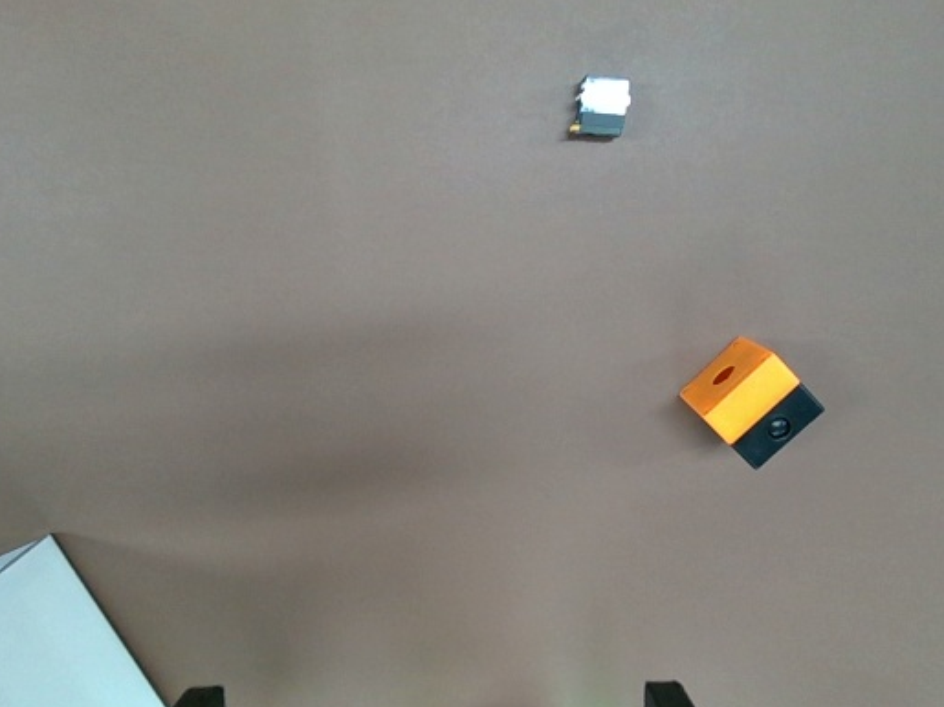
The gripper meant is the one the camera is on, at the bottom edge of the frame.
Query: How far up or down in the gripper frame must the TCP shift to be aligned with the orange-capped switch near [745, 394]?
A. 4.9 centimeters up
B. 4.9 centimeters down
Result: A.
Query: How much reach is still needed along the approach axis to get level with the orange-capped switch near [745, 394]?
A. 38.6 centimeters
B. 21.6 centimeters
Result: A.
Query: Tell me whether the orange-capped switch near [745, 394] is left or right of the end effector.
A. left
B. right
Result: B.
